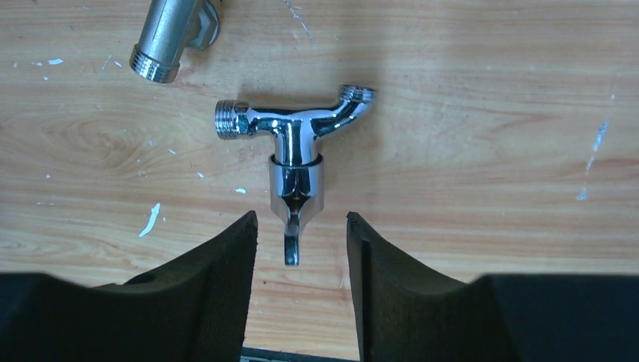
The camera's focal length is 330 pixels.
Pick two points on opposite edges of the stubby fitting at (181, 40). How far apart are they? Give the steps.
Physical size ~ 3.0 cm
Edge pixels: (144, 26), (203, 49)
Size in the image = sqrt((203 - 144)**2 + (49 - 26)**2) = 63 px
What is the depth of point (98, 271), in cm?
24.2
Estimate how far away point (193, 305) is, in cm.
7.0
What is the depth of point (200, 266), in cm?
8.5
